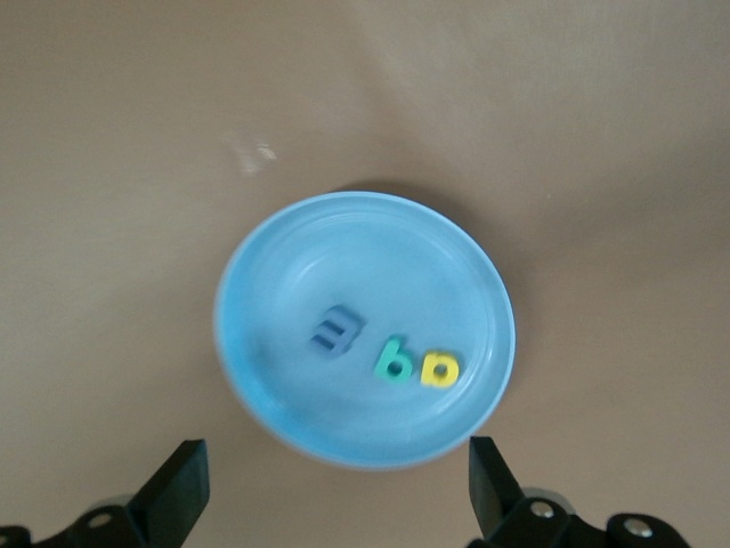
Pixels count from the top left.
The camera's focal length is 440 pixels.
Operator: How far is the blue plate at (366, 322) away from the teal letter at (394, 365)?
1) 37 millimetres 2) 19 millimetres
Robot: 1)
